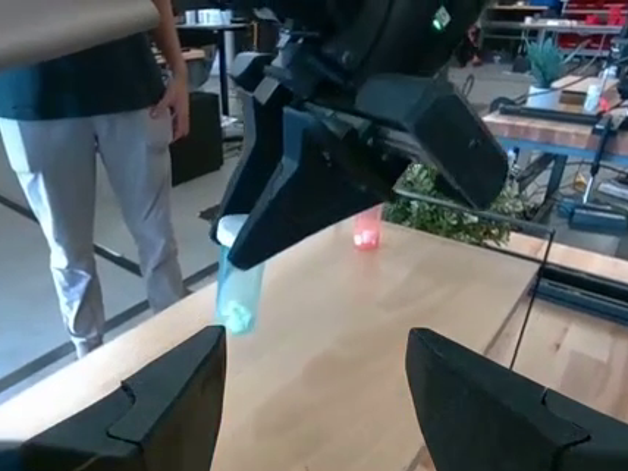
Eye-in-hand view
**Switching sharp focus from the pale blue-green medicine bottle seen at column 238, row 280 to the pink bottle seen at column 371, row 226, should the focus distance move nearer or farther?
(a) nearer
(b) farther**
(b) farther

**Tap the pink bottle seen at column 371, row 226 on its right side, camera view. Does the pink bottle seen at column 371, row 226 end up farther or closer, relative to the pale blue-green medicine bottle seen at column 238, row 280?
(a) farther
(b) closer**
(b) closer

**Raising the minimum range of a depth filter until one of the white cap seen at column 231, row 222 or the pink bottle seen at column 371, row 226 is dropped, which goes first?
(a) the pink bottle
(b) the white cap**
(b) the white cap

**Starting at the pale blue-green medicine bottle seen at column 238, row 280 in the picture, which direction, left or right, leads horizontally to the pink bottle seen at column 371, row 226?
(a) right
(b) left**
(a) right

